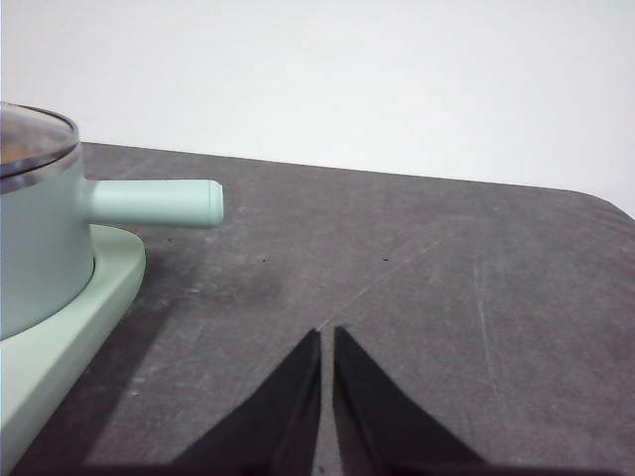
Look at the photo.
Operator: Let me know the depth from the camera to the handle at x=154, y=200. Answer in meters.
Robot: Approximately 0.27 meters.
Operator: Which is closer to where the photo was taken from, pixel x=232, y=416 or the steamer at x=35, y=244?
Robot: It looks like pixel x=232, y=416 is nearer.
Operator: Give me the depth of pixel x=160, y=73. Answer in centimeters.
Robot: It's roughly 67 centimeters from the lens.
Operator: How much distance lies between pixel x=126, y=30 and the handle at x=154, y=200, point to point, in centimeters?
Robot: It comes to 50 centimeters.
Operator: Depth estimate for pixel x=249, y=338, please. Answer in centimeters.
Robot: 34 centimeters or so.
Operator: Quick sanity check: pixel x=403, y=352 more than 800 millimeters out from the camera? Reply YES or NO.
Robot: NO
